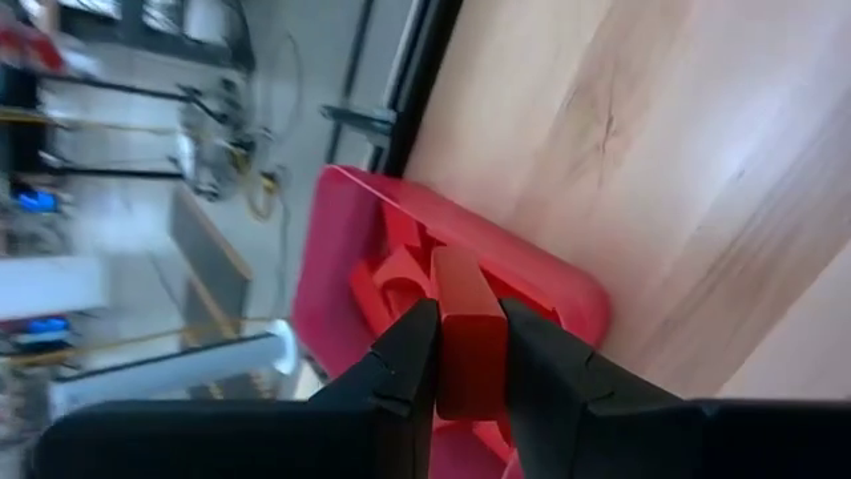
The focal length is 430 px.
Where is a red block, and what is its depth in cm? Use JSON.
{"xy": [467, 296], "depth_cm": 10.0}
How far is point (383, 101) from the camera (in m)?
0.31
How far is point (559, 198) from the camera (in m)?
0.23
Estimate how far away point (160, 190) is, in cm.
353.0
